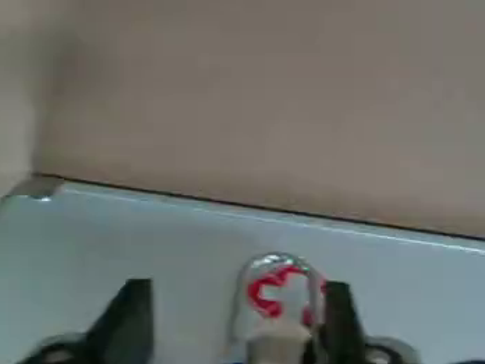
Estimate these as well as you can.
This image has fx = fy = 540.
Q1. fingertips to the red-marked latch @ (279,296) under 3 cm? Reply YES or NO.
A1. YES

